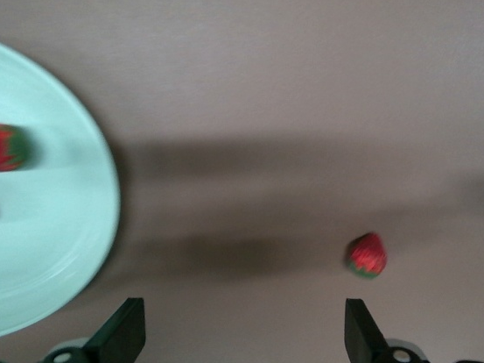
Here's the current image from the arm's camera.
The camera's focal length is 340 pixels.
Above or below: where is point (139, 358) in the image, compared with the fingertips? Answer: Below.
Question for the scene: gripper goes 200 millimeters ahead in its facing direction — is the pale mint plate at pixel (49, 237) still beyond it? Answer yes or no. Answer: No.
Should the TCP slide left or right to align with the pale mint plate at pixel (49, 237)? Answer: Left.
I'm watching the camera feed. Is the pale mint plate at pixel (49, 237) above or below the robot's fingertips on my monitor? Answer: Above.
